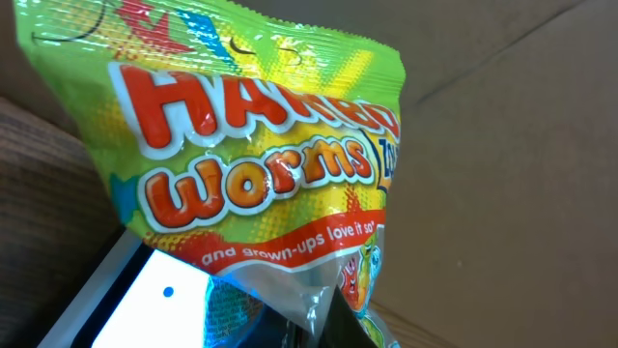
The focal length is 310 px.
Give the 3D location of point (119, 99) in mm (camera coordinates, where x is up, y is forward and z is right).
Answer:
(17, 70, -42)

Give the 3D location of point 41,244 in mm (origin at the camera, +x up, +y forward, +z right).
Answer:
(-39, 168, -143)

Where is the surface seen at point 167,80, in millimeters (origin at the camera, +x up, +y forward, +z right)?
(22, 73, -33)

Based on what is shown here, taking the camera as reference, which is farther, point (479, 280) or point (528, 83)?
point (479, 280)

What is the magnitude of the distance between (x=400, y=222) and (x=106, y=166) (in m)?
0.243

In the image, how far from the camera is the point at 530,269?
0.322 m

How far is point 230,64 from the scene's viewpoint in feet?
0.269

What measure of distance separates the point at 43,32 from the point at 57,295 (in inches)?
5.98

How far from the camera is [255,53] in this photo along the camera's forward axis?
0.085 m

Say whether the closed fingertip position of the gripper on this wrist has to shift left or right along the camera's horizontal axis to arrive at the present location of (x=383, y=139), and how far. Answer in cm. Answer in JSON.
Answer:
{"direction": "right", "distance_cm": 2.3}

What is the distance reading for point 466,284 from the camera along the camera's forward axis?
354 millimetres

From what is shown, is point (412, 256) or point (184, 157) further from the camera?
point (412, 256)

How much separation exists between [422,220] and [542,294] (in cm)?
22.2

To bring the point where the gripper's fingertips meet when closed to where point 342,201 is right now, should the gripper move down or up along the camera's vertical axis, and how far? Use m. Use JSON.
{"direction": "up", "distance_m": 0.028}

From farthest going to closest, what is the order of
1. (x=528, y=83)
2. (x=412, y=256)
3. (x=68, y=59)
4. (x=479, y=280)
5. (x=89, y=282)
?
(x=479, y=280) > (x=412, y=256) > (x=528, y=83) > (x=89, y=282) > (x=68, y=59)

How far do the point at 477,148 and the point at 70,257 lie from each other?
258 millimetres

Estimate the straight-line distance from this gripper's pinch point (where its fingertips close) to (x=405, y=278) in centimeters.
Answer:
29.0

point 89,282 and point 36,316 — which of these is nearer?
point 89,282

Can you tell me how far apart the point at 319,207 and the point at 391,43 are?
0.400ft

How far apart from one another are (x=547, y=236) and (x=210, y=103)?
0.324 metres

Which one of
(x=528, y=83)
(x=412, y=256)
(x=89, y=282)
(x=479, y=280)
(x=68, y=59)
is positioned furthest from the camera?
(x=479, y=280)

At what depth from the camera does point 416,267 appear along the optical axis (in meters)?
0.329

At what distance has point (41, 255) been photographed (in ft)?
0.544

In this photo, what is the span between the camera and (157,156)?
7.0 centimetres

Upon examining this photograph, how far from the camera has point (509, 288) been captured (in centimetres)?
35.7

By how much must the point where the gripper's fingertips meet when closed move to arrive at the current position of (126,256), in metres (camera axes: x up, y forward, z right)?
(0.000, 0.035, -0.075)

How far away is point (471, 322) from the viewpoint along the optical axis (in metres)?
0.431
